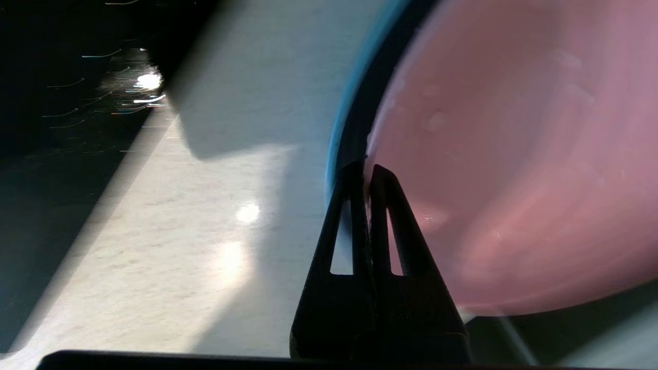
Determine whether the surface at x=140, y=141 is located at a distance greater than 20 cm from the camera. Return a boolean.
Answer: False
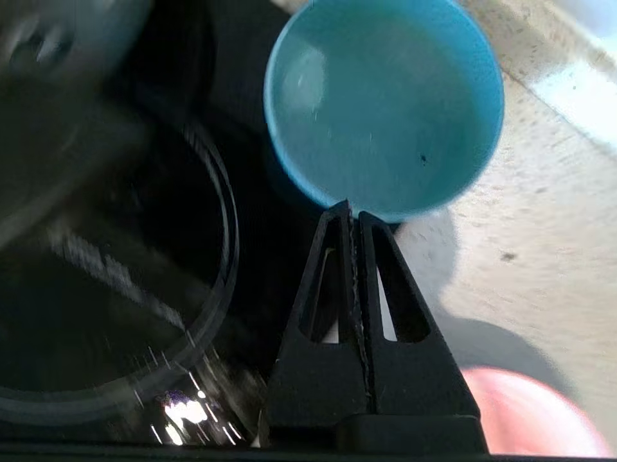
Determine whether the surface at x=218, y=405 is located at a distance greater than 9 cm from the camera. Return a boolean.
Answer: True
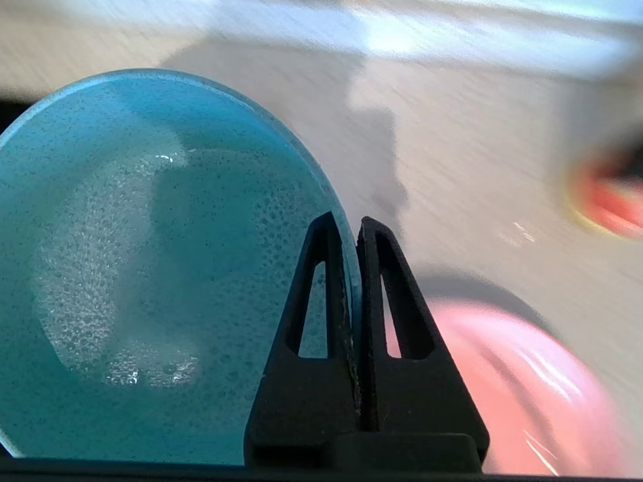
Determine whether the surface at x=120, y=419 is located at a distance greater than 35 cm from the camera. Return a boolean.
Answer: False
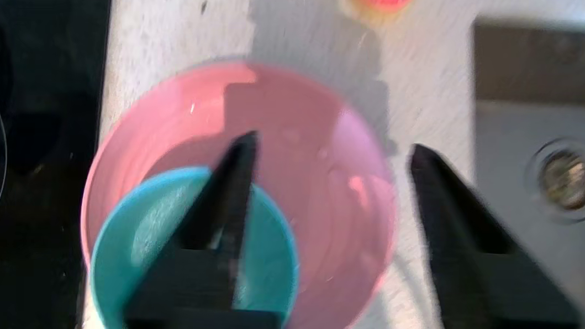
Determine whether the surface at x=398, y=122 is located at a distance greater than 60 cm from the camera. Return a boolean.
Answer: False
